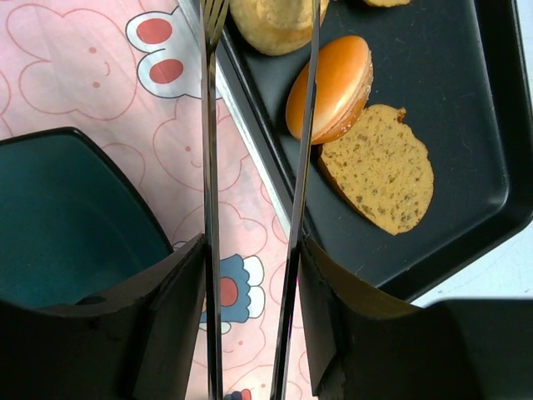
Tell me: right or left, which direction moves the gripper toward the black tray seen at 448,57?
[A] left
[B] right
B
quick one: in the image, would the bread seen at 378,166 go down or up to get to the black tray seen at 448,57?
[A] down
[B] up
B
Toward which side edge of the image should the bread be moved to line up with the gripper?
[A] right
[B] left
B
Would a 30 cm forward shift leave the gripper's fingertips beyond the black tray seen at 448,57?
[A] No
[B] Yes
B
